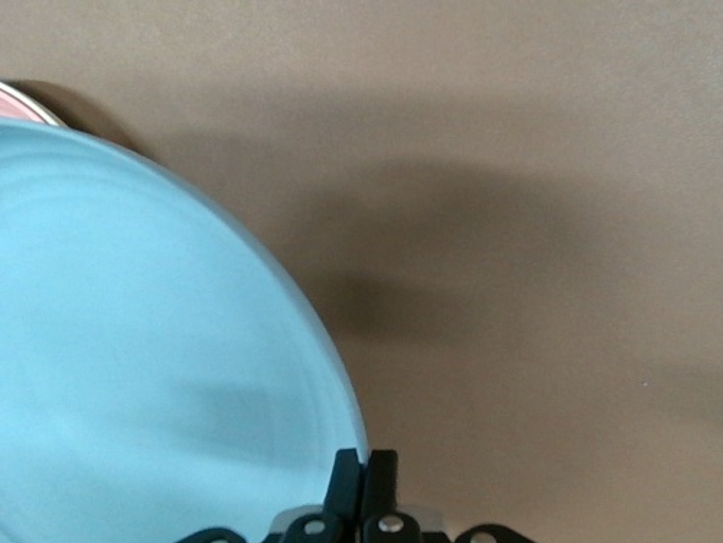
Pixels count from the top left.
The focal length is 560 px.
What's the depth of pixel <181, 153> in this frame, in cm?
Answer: I'd say 30.8 centimetres.
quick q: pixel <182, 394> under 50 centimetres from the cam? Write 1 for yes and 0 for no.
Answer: 1
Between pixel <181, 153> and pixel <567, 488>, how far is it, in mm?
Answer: Around 273 millimetres.
